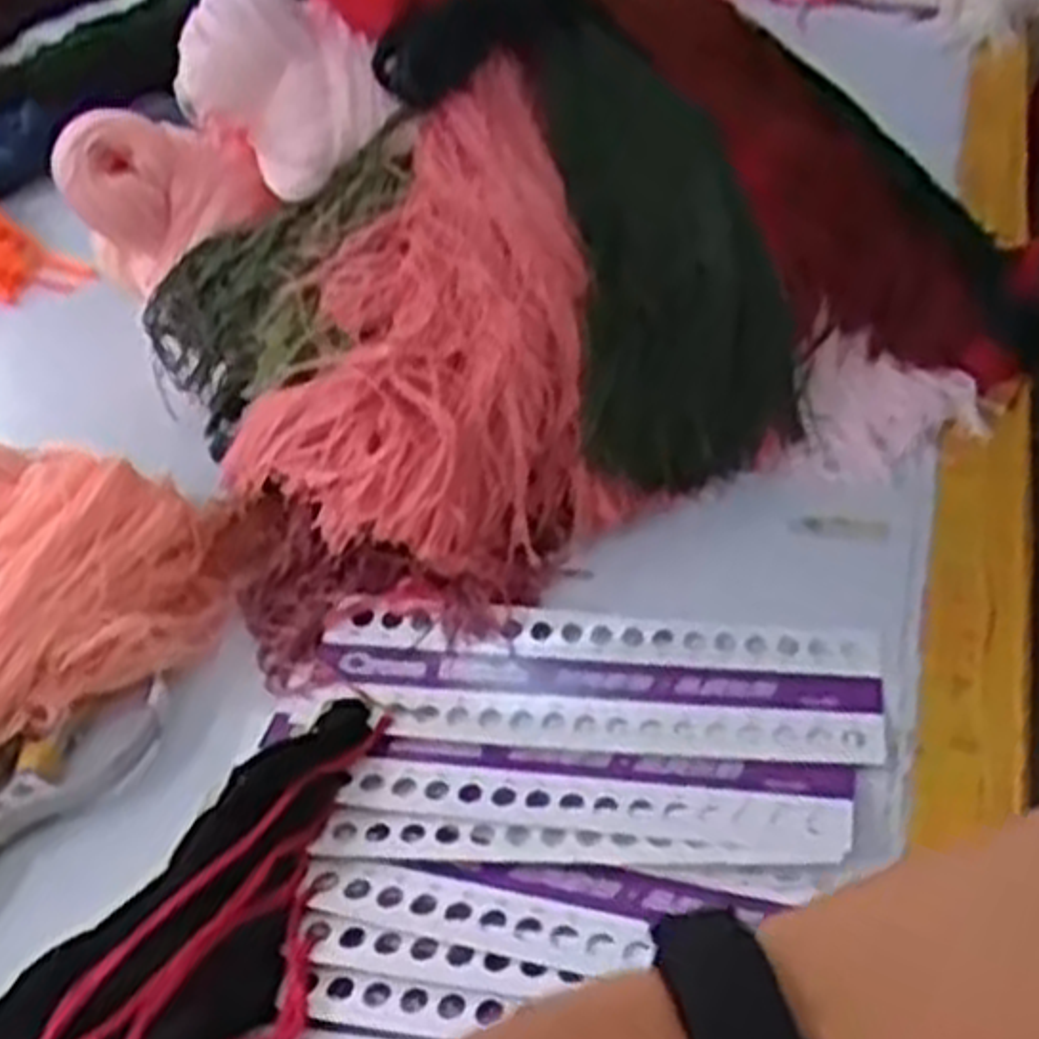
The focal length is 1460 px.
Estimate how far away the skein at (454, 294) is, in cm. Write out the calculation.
Opposite edges: (508, 60), (240, 495)
Real span ≈ 23.8 cm
Span in pixels = sqrt((508 - 240)^2 + (495 - 60)^2) = 511 px
Distance = focal length * real span / span in pixels = 1460 * 23.8 / 511 = 68.0 cm
